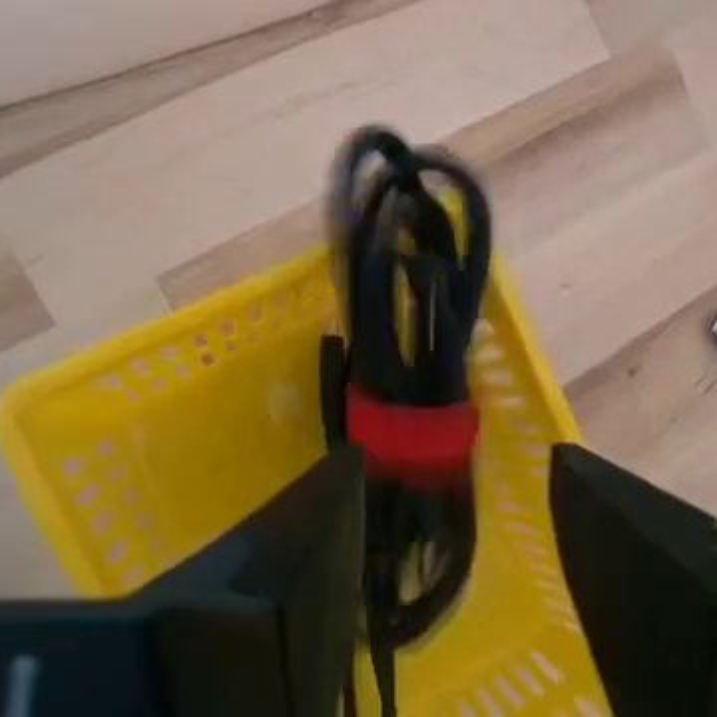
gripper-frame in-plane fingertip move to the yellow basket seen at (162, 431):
3.1in left and 1.0in down
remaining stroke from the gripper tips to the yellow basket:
2.7in
